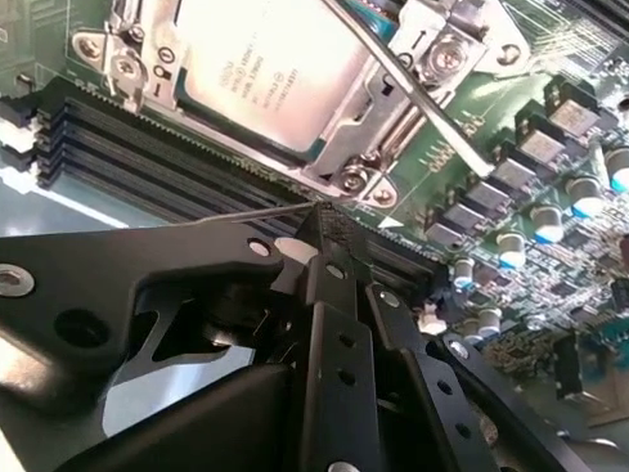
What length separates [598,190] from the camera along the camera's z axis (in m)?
0.138

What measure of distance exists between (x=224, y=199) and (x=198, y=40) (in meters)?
0.062

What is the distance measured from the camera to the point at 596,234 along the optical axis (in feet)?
0.510

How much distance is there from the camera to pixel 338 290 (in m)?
0.114

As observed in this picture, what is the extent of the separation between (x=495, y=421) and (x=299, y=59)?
0.093 meters

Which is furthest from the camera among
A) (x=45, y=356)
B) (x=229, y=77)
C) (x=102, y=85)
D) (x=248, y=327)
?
(x=102, y=85)

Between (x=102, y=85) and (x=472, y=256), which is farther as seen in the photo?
(x=472, y=256)

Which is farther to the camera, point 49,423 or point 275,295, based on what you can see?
point 275,295

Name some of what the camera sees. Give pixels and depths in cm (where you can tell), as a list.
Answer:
- cpu cover (153, 21): 12.4 cm
- thin steel locking lever (417, 95)

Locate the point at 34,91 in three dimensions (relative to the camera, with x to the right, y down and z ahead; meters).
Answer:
(-0.087, -0.045, 0.158)

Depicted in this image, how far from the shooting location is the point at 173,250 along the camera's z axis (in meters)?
0.095

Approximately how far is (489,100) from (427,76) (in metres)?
0.019

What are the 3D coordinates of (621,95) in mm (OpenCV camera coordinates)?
(73, -33, 122)

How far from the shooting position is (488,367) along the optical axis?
0.388ft

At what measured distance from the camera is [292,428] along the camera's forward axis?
2.78 inches

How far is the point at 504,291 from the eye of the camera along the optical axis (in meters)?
0.185

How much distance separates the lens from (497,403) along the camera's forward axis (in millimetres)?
105

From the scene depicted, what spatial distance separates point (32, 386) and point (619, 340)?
0.627 ft
